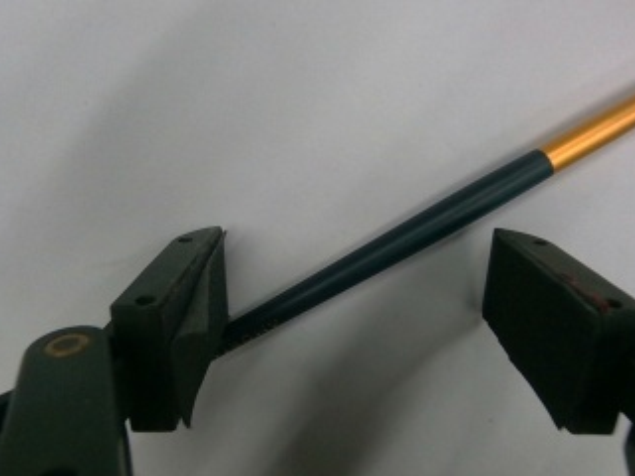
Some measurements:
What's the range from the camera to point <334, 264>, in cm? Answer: I'd say 10.2 cm.
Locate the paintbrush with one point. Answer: <451, 213>
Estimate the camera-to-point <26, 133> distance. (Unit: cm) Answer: It's about 9.9 cm away.
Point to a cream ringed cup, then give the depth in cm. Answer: The camera can't see the cream ringed cup from here.
